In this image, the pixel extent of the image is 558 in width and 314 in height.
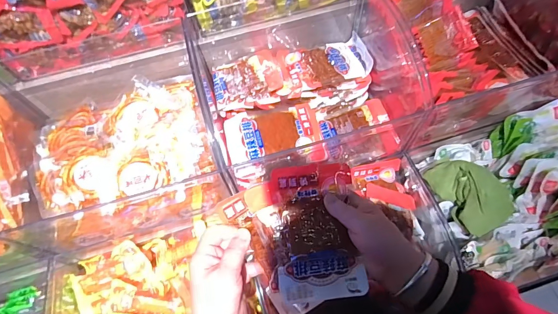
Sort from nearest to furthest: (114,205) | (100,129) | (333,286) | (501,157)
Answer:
(333,286) < (114,205) < (100,129) < (501,157)

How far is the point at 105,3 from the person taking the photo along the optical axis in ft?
1.47

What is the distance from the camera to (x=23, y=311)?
54.3cm

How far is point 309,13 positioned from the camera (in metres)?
0.55

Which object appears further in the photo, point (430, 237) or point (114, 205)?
point (430, 237)

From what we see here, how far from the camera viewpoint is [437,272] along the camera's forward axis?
1.035ft

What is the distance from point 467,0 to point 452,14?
0.18 m

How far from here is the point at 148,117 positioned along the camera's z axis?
0.51 m

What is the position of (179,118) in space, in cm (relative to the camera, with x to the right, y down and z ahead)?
(-16.3, -6.3, 51.8)

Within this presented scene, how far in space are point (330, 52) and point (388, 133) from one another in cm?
19.0

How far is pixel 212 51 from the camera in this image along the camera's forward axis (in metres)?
0.57

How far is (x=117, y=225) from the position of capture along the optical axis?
48.6cm

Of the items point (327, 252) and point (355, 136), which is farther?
point (355, 136)

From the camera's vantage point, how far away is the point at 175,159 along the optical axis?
18.89 inches

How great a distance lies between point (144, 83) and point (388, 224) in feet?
1.40

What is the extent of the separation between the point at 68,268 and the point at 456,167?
2.166ft

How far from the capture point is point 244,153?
18.59 inches

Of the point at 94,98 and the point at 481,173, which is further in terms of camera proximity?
the point at 94,98

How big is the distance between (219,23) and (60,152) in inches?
12.93

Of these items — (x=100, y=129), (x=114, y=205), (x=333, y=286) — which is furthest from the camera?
(x=100, y=129)

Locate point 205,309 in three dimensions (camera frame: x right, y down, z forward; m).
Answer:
(-0.070, 0.146, 0.305)

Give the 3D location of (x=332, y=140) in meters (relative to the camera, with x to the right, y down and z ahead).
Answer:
(0.089, -0.027, 0.525)

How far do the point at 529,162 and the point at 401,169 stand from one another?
0.20 meters
